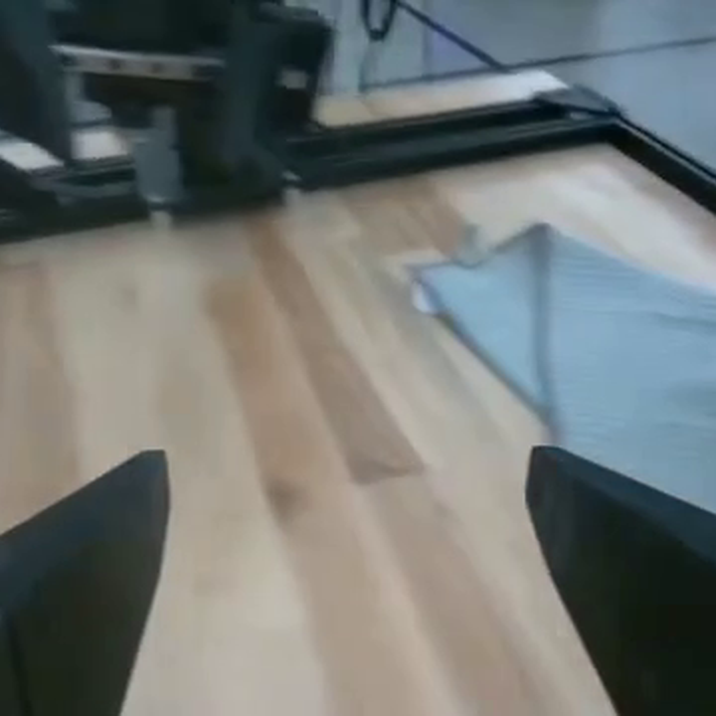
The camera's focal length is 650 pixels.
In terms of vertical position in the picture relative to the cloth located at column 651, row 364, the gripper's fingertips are further down.
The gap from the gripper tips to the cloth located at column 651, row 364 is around 32.8 cm.
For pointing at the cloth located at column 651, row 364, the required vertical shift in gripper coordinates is down.
